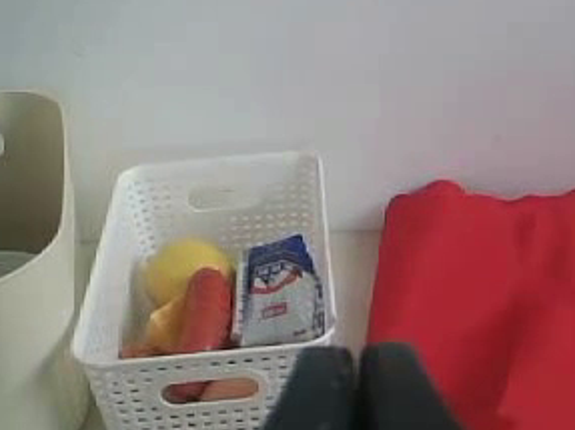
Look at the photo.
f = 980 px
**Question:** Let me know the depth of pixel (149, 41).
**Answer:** 70.0 centimeters

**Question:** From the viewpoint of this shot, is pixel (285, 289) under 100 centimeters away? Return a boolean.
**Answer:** true

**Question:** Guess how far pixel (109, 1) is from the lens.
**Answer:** 68.5 centimeters

